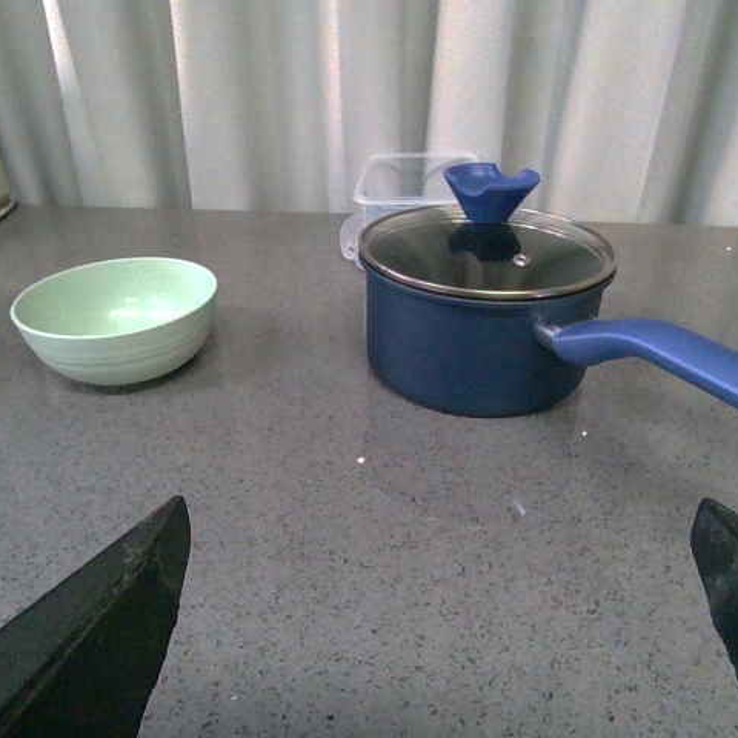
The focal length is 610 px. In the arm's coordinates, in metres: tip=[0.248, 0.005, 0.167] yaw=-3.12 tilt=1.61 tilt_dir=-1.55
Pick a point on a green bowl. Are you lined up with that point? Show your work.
Green bowl: pixel (114, 319)
Going straight down, the gripper lands: below the picture
Gap right in the picture ≈ -0.216 m
Gap up in the picture ≈ 0.361 m
Picture right, in the arm's axes = (cos(yaw), sin(yaw)) = (cos(-3.12), sin(-3.12)) = (-1.000, -0.022)
Picture up, in the arm's axes = (-sin(yaw), cos(yaw)) = (0.022, -1.000)
Move = gap right * picture right + gap up * picture up = -0.216 * (-1.000, -0.022) + 0.361 * (0.022, -1.000) = (0.224, -0.356) m
New position = tip + move = (0.248, 0.005) + (0.224, -0.356) = (0.472, -0.351) m
Length of the move = sqrt(0.224^2 + (-0.356)^2) = 0.421 m
Lined up (within 0.02 m)? 0.421 >= 0.02, so no
